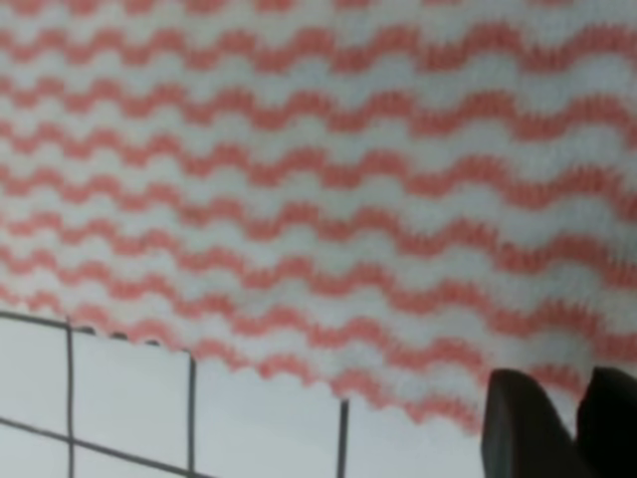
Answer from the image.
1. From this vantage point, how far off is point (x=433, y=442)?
I'd estimate 15.7 cm.
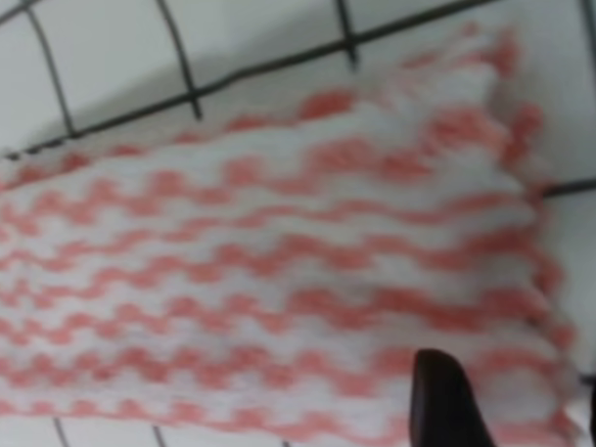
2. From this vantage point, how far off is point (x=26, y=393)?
I'd estimate 20.5 cm.
